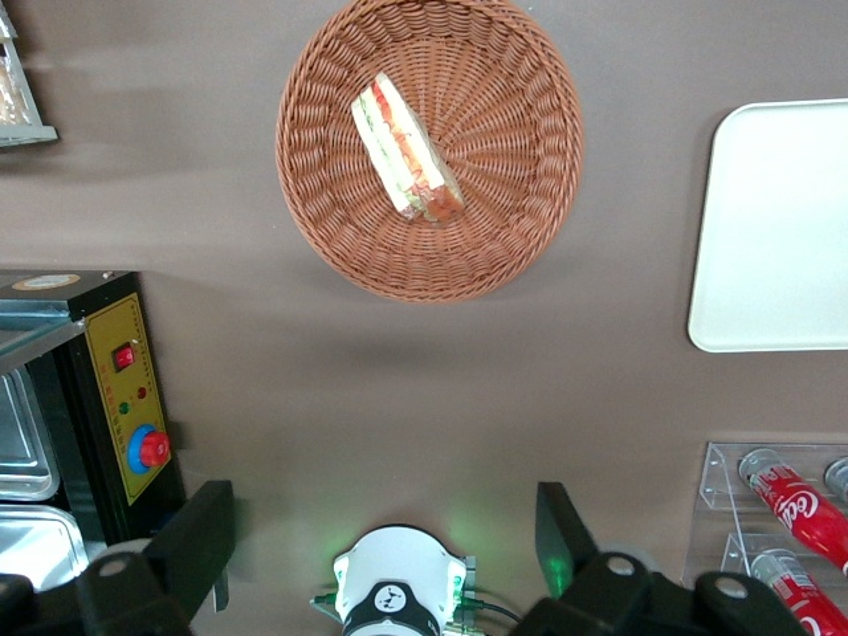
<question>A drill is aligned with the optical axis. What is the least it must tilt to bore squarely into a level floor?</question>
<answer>20°.</answer>
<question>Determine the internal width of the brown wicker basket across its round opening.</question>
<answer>274 mm.</answer>
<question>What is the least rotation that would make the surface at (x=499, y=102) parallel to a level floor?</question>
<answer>4°.</answer>
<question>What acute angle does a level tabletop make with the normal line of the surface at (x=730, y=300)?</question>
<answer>89°.</answer>
